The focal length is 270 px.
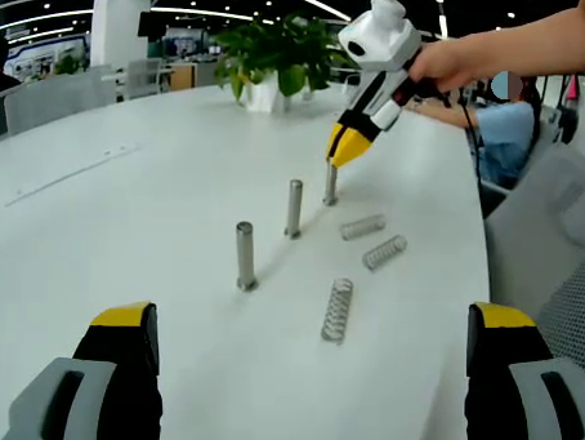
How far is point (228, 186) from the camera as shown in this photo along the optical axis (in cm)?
35.0

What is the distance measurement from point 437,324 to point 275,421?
0.464 ft

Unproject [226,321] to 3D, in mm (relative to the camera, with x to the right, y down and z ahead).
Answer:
(-48, 74, 183)

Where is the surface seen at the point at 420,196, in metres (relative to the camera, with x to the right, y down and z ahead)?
(0.187, -0.031, 0.366)

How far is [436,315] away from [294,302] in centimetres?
11.7

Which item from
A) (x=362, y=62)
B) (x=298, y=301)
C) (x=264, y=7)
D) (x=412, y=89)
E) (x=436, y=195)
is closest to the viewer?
(x=298, y=301)

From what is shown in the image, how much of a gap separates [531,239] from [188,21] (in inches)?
271.93

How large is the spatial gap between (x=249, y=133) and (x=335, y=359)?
484 mm

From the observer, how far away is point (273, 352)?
16.6cm

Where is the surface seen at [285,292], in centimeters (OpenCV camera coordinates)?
(-0.6, 5.8, 21.2)

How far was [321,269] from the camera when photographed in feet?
0.775

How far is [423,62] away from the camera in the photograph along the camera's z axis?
228mm

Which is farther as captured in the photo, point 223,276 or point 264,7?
point 264,7

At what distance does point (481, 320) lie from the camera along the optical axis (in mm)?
81

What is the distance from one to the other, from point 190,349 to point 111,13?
6.105m

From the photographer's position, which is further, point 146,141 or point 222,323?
point 146,141

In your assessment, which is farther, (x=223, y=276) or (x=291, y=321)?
(x=223, y=276)

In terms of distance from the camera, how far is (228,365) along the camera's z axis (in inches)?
6.07

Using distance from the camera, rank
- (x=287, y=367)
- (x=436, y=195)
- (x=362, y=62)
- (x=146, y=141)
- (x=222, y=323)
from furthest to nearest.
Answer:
(x=146, y=141), (x=436, y=195), (x=362, y=62), (x=222, y=323), (x=287, y=367)

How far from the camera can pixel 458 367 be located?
149 mm

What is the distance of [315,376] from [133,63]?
3.339 metres

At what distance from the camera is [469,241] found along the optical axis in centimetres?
27.7

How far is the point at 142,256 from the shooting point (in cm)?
22.6
